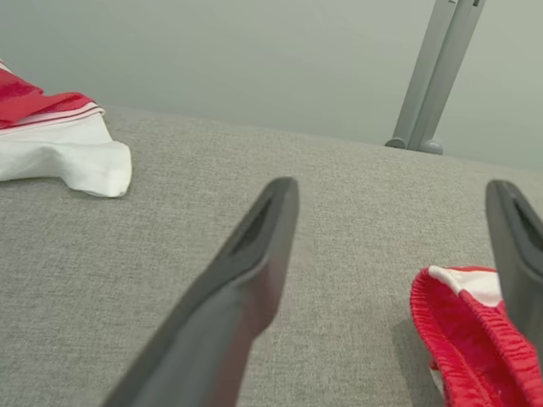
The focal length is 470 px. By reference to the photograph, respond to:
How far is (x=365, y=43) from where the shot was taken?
0.642 metres

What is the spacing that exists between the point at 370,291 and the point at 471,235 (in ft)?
0.351

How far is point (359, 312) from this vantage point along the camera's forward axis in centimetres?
24.6

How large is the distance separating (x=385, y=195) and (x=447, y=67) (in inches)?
16.59

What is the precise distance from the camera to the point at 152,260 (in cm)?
26.0

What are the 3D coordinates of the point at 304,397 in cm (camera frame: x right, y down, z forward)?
(1.5, 8.3, 20.7)

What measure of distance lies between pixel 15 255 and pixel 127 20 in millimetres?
470

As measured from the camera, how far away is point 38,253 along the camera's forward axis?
0.838 feet

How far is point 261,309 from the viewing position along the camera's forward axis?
3.38 inches

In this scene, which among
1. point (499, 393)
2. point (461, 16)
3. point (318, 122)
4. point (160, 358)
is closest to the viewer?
point (160, 358)

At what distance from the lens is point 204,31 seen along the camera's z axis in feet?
2.102

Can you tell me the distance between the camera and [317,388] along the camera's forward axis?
0.691 feet

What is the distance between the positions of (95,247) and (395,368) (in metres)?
0.163

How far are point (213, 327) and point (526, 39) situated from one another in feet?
2.405

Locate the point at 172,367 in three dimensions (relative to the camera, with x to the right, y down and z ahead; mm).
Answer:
(-13, 22, 68)

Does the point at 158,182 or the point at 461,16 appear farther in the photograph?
the point at 461,16

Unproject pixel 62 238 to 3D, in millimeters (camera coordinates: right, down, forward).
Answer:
(-104, 17, 265)

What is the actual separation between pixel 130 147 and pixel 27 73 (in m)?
0.424

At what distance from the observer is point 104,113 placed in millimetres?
394

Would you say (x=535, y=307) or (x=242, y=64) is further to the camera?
(x=242, y=64)

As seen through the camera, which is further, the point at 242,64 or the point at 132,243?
the point at 242,64

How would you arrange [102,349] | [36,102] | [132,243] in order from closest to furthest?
[102,349] → [132,243] → [36,102]

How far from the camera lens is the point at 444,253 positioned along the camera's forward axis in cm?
29.5
